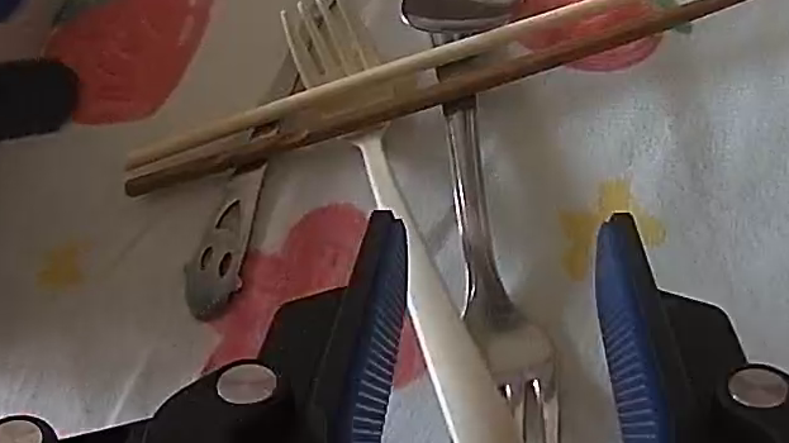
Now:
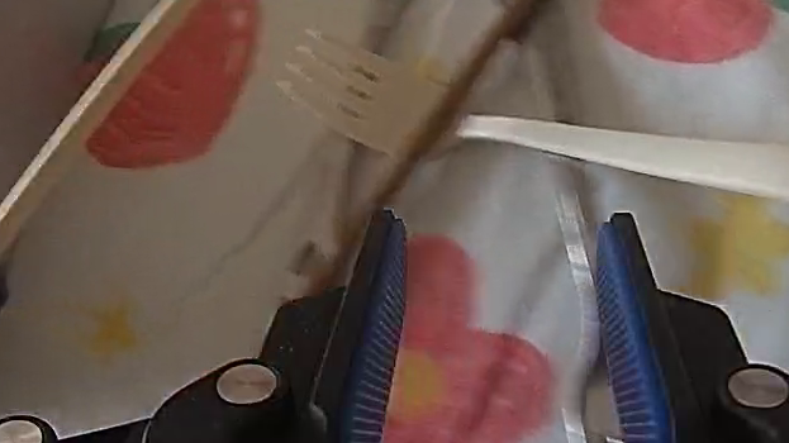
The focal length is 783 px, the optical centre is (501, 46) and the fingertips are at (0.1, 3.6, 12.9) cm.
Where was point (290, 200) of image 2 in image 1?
[224, 163]
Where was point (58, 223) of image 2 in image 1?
[19, 166]
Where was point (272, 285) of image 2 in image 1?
[204, 239]
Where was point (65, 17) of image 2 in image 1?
out of view
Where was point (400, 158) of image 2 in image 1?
[324, 136]
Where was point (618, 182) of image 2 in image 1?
[508, 171]
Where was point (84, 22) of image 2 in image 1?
out of view
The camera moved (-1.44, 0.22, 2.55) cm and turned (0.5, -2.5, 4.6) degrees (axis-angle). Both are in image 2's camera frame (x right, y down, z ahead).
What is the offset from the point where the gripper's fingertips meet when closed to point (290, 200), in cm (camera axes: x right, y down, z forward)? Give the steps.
In image 1: (224, 163)
Lens distortion: too large to triangulate
Depth ≈ 20.2 cm
Right of the camera ≈ -5.7 cm
Down from the camera ≈ 4.1 cm
From the fingertips = (right, down, depth) − fingertips = (-5.7, 4.1, 20.2) − (0.1, 3.6, 12.9) = (-5.8, 0.5, 7.3) cm
Would the fingertips close on that exact spot? no
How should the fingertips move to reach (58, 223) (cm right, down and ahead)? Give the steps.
In image 1: (19, 166)
Lens distortion: too large to triangulate
Depth ≈ 22.0 cm
Right of the camera ≈ -14.4 cm
Down from the camera ≈ 5.7 cm
From the fingertips = (right, down, depth) − fingertips = (-14.4, 5.7, 22.0) − (0.1, 3.6, 12.9) = (-14.5, 2.1, 9.1) cm
Would the fingertips close on that exact spot? no
